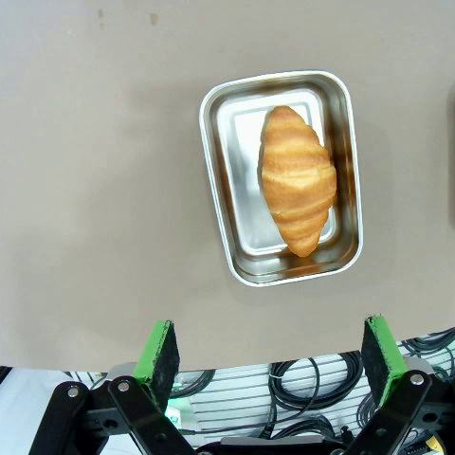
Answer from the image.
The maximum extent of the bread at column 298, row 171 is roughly 5.3 in.
